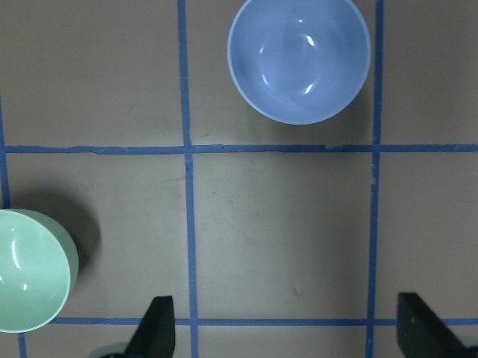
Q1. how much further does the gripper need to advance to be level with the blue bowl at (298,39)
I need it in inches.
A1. 11.8 in forward.

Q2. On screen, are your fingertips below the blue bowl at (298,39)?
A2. Yes.

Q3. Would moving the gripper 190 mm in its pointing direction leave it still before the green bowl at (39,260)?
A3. Yes.

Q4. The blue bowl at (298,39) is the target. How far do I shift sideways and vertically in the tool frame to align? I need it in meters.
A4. Aligning the claw with the blue bowl at (298,39) in the end effector's frame takes 0.038 m right and 0.183 m up.

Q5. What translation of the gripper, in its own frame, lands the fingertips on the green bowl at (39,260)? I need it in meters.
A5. Move 0.302 m left, 0.098 m down and 0.317 m forward.

